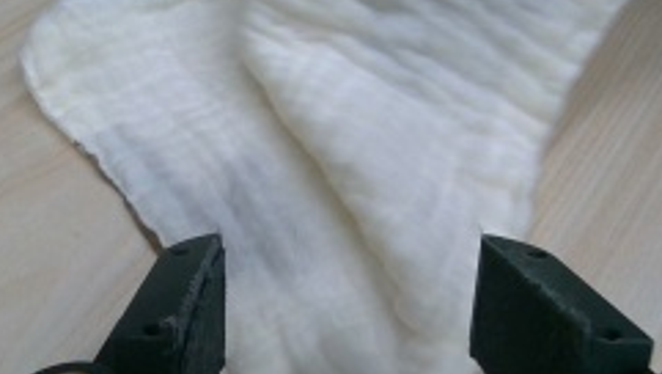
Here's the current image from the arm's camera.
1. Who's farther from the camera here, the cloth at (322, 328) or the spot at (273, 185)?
spot at (273, 185)
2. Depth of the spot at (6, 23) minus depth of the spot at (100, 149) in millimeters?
26
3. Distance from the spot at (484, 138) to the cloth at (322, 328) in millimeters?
80
